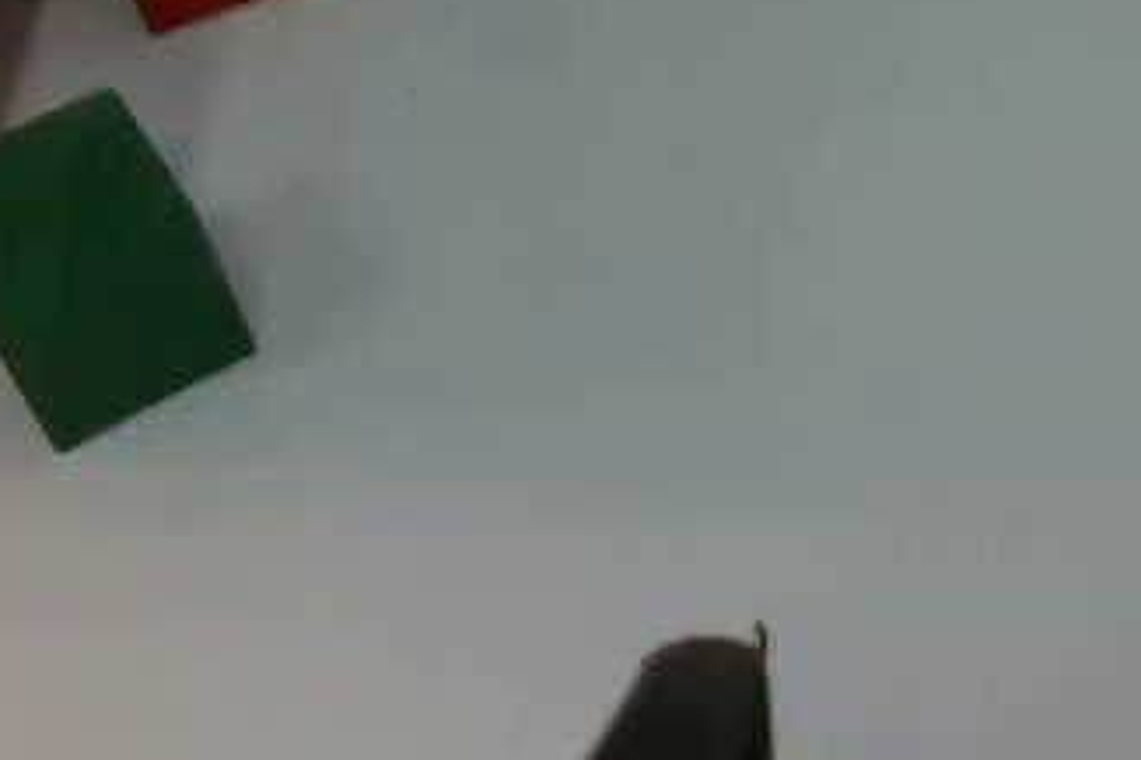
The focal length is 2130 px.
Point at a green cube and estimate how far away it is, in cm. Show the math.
Position in the image: (75, 246)
Endpoints: (14, 130), (157, 399)
Apparent span = sqrt((157 - 14)^2 + (399 - 130)^2) = 305 px
Real span ≈ 6.7 cm
Distance from the camera = focal length * real span / apparent span = 2130 * 6.7 / 305 = 46.8 cm
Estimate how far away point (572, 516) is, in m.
0.464
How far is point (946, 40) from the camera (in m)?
0.555
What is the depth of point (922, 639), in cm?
44.2
